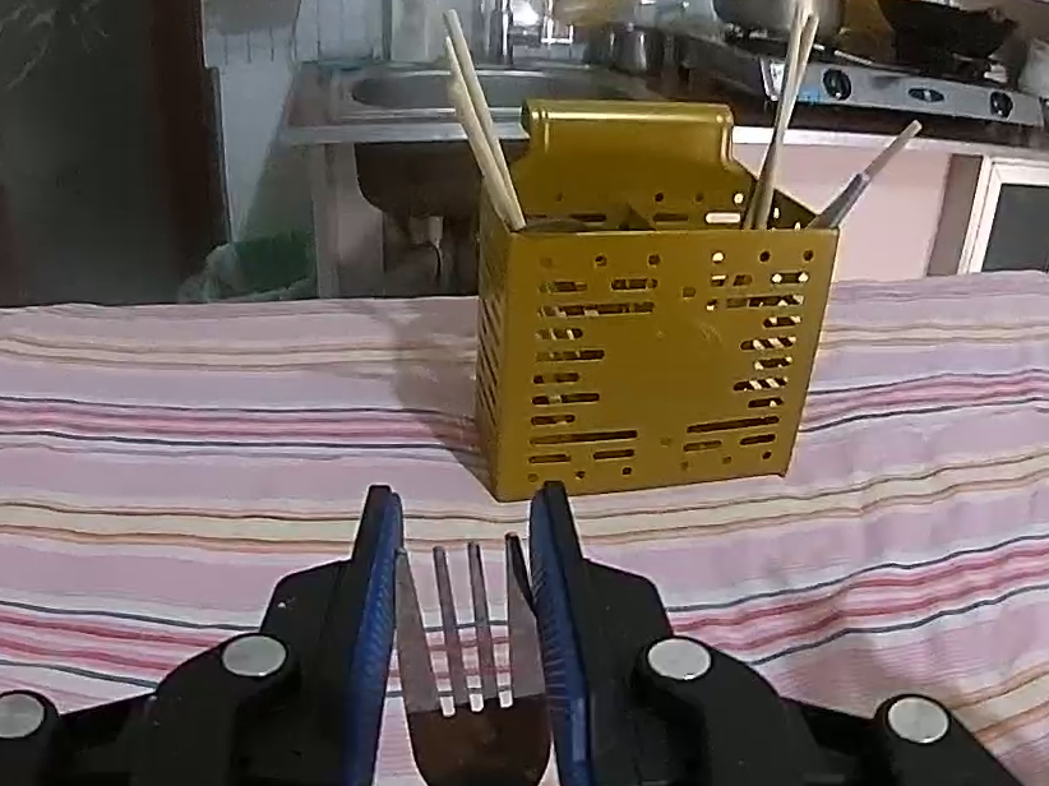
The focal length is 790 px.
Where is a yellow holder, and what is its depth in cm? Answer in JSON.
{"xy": [643, 329], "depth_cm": 32.7}
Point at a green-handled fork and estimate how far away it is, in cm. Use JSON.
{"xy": [480, 756], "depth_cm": 9.6}
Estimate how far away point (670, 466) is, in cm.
36.1
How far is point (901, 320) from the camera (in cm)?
50.3
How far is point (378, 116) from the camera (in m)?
1.048
